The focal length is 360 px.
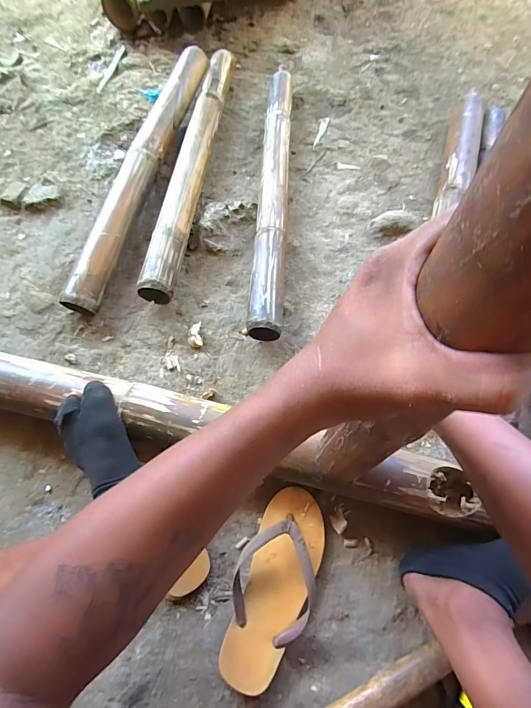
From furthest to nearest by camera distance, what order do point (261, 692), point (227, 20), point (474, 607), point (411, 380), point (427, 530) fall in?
point (227, 20) > point (427, 530) > point (261, 692) > point (474, 607) > point (411, 380)

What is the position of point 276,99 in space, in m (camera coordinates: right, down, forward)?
(0.023, -0.548, 0.781)

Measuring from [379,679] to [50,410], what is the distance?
55.1cm

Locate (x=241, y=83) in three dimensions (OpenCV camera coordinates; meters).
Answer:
(-0.060, -0.663, 0.891)

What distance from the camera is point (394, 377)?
0.156 metres

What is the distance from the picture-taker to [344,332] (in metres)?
0.177

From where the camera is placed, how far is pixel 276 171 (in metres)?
0.695

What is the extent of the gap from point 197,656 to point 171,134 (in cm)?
91.6

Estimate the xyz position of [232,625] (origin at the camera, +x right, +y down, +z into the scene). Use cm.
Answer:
(-4.3, 35.8, 47.9)

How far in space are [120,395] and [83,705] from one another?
0.384 m

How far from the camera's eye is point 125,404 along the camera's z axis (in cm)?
50.1

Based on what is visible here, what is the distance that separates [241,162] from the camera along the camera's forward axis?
79.5 cm

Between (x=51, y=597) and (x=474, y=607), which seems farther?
(x=474, y=607)

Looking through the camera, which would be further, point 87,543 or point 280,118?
point 280,118

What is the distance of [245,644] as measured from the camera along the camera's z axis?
0.472 meters

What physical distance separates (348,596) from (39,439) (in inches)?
20.17

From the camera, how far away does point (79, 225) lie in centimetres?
74.9

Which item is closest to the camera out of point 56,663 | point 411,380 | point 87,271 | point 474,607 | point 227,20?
point 411,380

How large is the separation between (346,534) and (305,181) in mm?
670

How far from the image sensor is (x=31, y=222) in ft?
2.454

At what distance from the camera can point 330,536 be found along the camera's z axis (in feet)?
1.700

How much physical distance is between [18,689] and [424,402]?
23.5 cm

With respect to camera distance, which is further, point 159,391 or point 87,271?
point 87,271
